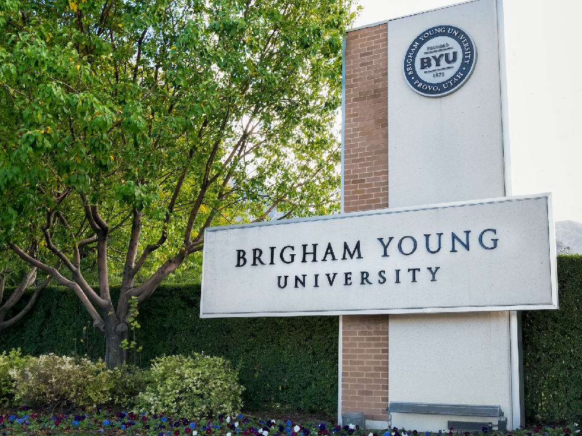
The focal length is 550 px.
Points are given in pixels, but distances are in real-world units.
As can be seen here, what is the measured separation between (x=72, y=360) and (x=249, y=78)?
18.1 feet

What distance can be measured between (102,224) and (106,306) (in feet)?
4.95

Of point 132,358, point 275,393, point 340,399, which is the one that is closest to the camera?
point 340,399

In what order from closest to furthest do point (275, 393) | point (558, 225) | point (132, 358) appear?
1. point (275, 393)
2. point (132, 358)
3. point (558, 225)

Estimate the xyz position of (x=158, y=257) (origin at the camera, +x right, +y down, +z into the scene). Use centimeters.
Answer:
(-367, 111, 1510)

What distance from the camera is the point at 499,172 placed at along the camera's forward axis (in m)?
6.60

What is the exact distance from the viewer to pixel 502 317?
632cm

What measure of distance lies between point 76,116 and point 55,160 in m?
0.84

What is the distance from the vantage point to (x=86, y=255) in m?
13.0

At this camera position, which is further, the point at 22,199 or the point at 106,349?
the point at 106,349

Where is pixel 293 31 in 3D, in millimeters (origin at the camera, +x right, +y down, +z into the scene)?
(48, -3176, 9297)

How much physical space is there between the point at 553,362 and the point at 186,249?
6.24 metres

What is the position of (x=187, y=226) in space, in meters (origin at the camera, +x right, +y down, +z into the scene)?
(-1.92, 0.15, 10.08)

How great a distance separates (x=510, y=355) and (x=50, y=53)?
682 cm

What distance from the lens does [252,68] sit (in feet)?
31.3

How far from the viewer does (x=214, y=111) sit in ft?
31.0

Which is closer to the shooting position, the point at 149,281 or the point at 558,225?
the point at 149,281

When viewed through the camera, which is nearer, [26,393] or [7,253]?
[26,393]

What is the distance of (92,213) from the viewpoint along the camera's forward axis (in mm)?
9709

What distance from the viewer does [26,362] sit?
339 inches

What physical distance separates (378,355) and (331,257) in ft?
4.53

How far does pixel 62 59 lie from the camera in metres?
7.07

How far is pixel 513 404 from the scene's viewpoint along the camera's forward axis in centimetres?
615
